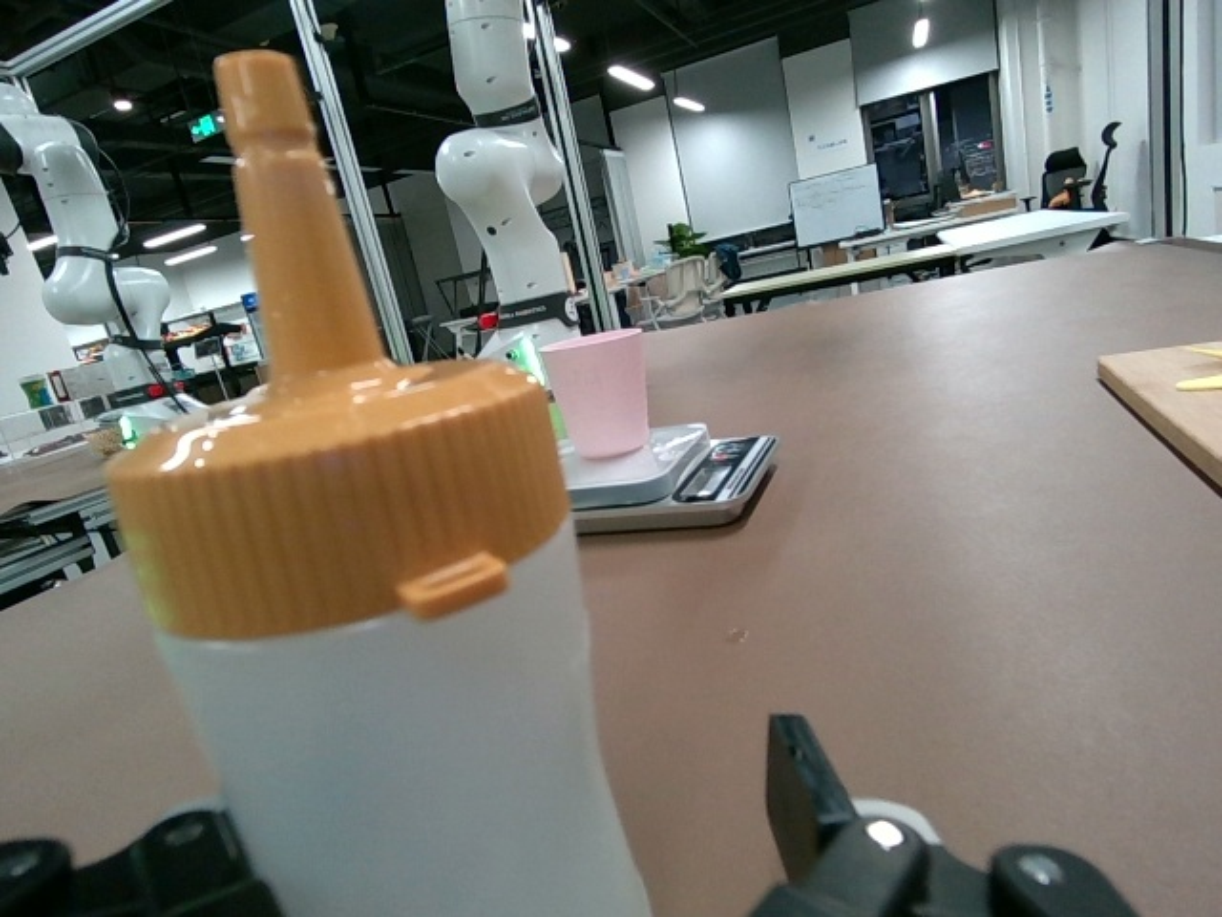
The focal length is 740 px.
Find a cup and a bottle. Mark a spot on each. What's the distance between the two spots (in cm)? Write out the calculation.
Cup: at (596, 373), depth ≈ 51.1 cm
Bottle: at (371, 621), depth ≈ 8.0 cm
Difference across the image ≈ 7.9 cm
Depth difference = 51.1 − 8.0 = 43.1 cm
Total distance = √(difference across the image² + depth difference²) = √(7.9² + 43.1²) = 43.8 cm
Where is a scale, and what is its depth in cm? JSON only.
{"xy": [690, 478], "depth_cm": 50.4}
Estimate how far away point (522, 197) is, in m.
1.086
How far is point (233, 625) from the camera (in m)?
0.079
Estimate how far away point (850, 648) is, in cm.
30.2
